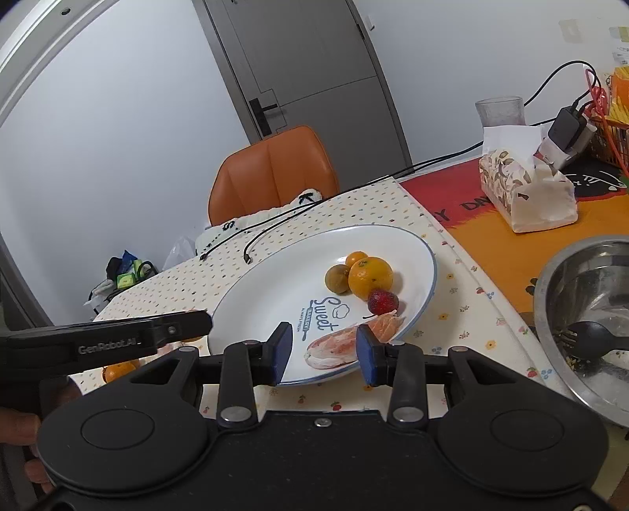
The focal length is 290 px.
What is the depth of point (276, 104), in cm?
151.6
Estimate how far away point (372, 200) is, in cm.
49.0
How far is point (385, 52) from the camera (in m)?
1.29
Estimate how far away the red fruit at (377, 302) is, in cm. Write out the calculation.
Real span ~ 2.5 cm
Edges: (367, 302), (398, 302)
Span in the image = 398 - 367 = 31 px
Distance from the camera = focal length * real span / span in the image = 290 * 2.5 / 31 = 23.4 cm
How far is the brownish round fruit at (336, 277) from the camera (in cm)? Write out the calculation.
Real span ~ 2.7 cm
Edges: (336, 293), (337, 264)
Span in the image = sqrt((337 - 336)**2 + (293 - 264)**2) = 29 px
Distance from the camera = focal length * real span / span in the image = 290 * 2.7 / 29 = 27.0 cm
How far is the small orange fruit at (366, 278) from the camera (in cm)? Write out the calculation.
Real span ~ 3.9 cm
Edges: (349, 286), (391, 268)
Span in the image = sqrt((391 - 349)**2 + (286 - 268)**2) = 46 px
Distance from the camera = focal length * real span / span in the image = 290 * 3.9 / 46 = 24.6 cm
